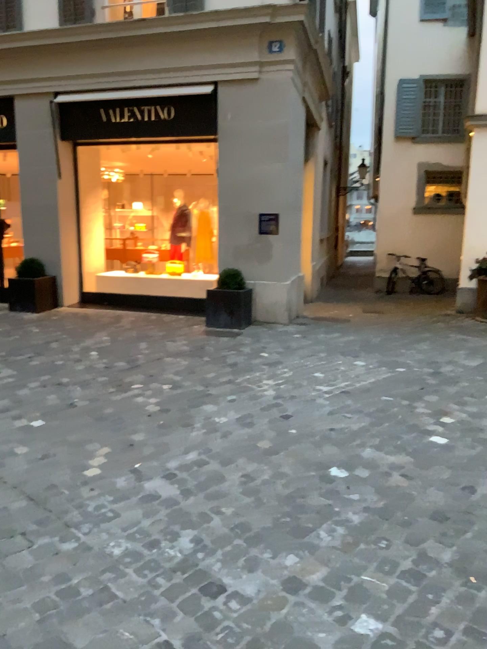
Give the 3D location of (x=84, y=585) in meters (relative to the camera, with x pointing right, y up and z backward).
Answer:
(-0.59, -1.00, -2.01)

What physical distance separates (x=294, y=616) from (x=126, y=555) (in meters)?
0.73

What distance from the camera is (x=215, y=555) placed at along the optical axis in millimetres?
2189

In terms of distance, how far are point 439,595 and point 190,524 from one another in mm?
1049

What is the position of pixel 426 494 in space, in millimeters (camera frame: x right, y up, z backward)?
(907, -874, -2676)

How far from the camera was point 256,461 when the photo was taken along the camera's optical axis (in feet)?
10.0

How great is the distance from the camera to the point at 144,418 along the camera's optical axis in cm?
371

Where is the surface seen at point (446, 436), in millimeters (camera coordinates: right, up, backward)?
(1281, -746, -3404)

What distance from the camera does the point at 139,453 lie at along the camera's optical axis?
3.14 m

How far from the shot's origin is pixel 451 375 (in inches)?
191

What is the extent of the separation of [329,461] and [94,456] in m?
1.34

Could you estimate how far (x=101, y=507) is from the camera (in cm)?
256

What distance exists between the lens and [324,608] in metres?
1.90

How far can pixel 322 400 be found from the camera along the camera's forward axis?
13.4 feet

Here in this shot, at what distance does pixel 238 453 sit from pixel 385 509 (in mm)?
936

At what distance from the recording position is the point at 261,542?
2275 mm

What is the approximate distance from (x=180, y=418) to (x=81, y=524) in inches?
53.1
